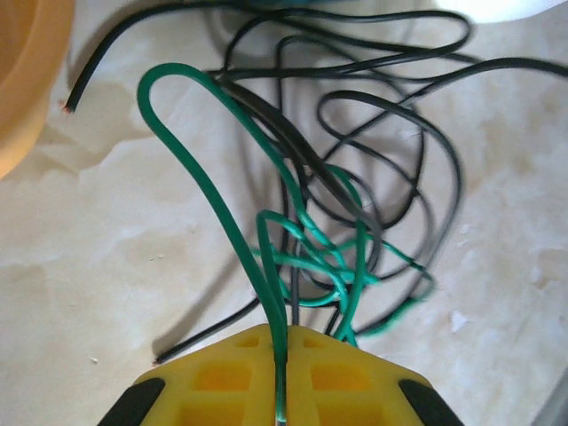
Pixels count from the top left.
How far back from the lens is the spot at pixel (494,343)? Give it in m. No need to be exact. Answer: 0.22 meters
Please tell me the depth of the spot at pixel (253,173) as seen from the camera. Give it in m. No need to be exact. Answer: 0.15 meters
Is the camera closer to the spot at pixel (329,98) than to the spot at pixel (209,386)? Answer: no
please estimate depth for the spot at pixel (427,351)
Give it in m. No need to be exact. Answer: 0.19 meters
How far does the spot at pixel (290,74) lie from the point of view of this shot? Give it in m. No need to be exact. Answer: 0.16 meters
distance camera the spot at pixel (171,130)
Give it in m. No need to be exact. Answer: 0.14 meters
